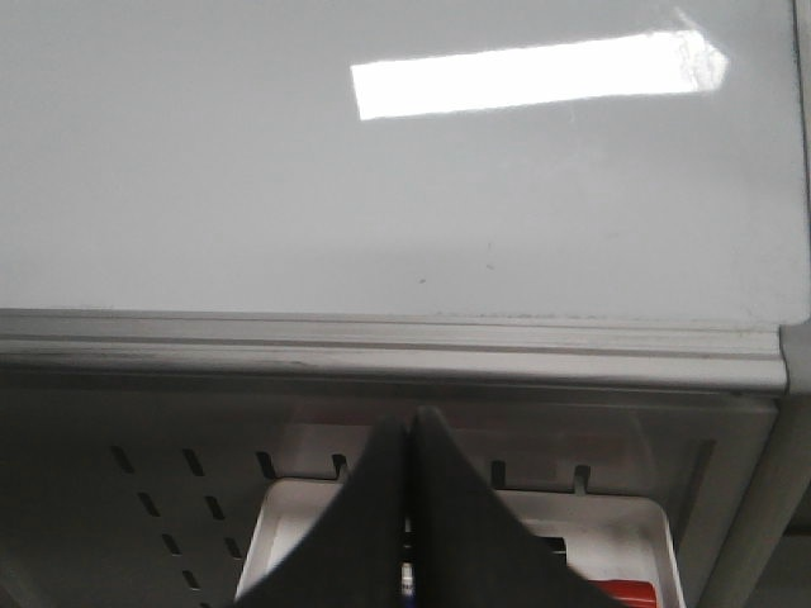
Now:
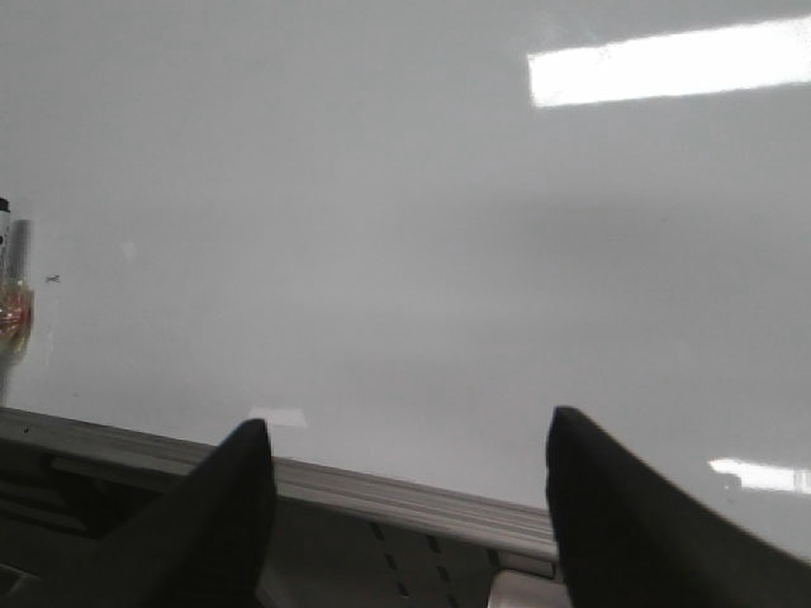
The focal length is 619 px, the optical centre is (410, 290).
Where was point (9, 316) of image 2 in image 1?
out of view
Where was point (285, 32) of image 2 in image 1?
out of view
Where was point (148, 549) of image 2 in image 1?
on the gripper
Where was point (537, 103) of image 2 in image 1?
out of view
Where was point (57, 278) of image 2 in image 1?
out of view
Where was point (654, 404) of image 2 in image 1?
[413, 189]
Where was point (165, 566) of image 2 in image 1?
on the gripper
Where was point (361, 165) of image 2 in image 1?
out of view
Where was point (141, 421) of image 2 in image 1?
out of view
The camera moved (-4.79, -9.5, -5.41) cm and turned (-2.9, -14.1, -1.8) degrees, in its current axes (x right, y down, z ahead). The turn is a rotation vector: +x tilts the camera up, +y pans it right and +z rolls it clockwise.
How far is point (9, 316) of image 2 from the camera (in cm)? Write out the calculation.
Match in image 1: out of view, so can't triangulate
Depth ≈ 37.8 cm
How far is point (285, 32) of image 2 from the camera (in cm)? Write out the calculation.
Match in image 1: out of view, so can't triangulate
Depth ≈ 33.5 cm
